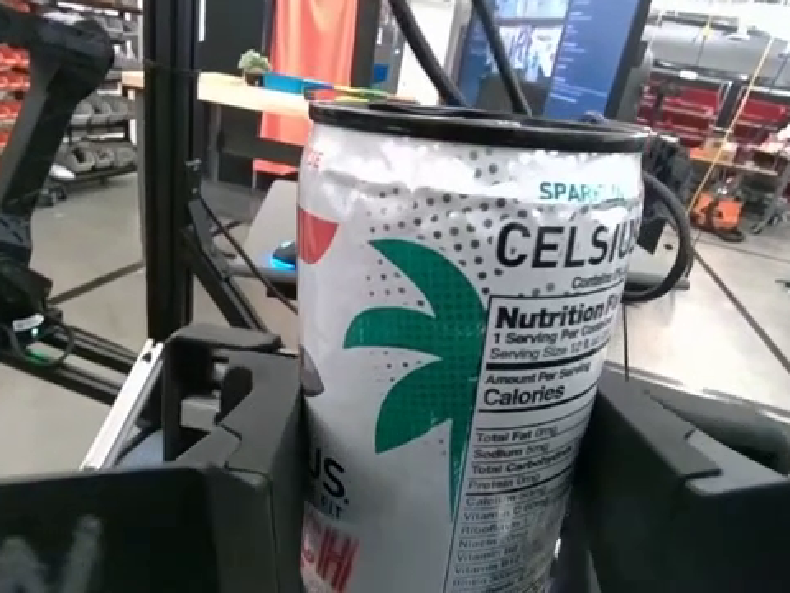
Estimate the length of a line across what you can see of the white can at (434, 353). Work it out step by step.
Actual span ≈ 4.8 cm
Edge pixels: (302, 346), (602, 363)
Span in pixels = √((602 − 302)² + (363 − 346)²) = 300 px
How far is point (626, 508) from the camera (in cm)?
8.5
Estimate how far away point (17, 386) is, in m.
1.81
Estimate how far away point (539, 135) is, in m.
0.07
